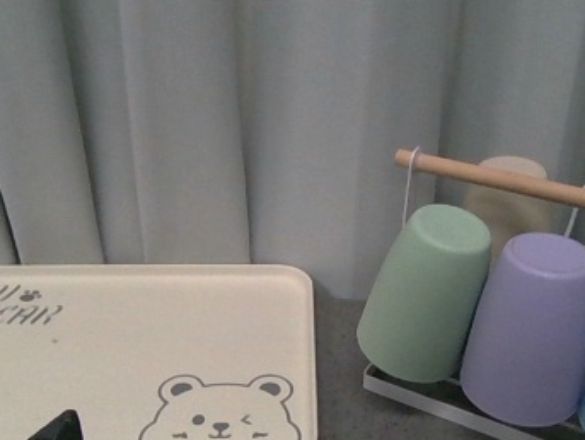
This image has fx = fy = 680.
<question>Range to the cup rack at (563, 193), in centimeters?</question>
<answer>about 48.8 centimeters</answer>
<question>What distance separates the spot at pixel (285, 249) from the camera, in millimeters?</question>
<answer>about 656 millimeters</answer>
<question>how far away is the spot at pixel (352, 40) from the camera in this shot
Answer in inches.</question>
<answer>about 21.8 inches</answer>
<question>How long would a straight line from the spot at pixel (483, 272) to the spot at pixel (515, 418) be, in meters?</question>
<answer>about 0.092 meters</answer>
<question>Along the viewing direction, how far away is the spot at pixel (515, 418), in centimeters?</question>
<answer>about 40.4 centimeters</answer>
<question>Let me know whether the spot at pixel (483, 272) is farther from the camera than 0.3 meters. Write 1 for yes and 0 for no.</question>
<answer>1</answer>
